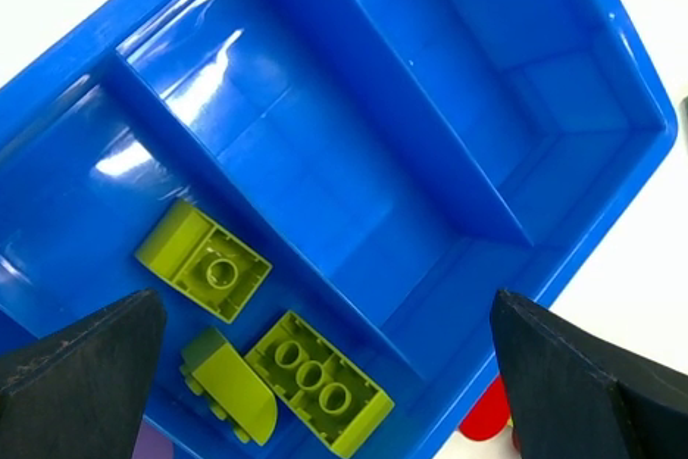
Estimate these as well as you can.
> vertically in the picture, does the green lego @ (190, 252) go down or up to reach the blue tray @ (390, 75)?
up
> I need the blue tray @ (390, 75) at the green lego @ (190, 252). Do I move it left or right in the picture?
left
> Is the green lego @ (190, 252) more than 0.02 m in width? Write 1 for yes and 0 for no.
1
